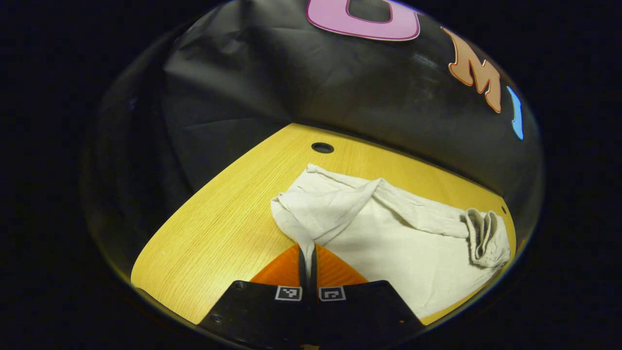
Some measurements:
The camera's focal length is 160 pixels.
The range from the camera to the surface at (347, 255) is 14.0 cm.
Ranking the surface at (441, 175) and the surface at (249, 194) by depth, the farther comes out as the surface at (441, 175).
The z-distance from the camera to the surface at (312, 106) is 37.0 cm.
Along the camera's viewing axis, the surface at (255, 118) is 40.0 cm out.
The distance from the camera to the surface at (352, 269) is 9.2 cm.
